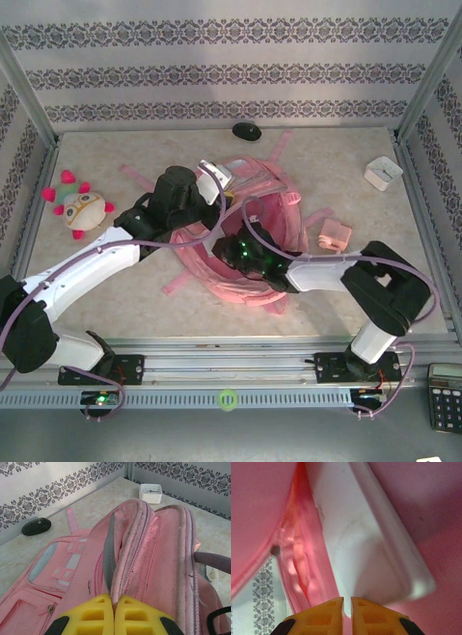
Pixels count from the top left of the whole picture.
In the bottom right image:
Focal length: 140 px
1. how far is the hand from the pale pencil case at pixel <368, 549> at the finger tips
3.9cm
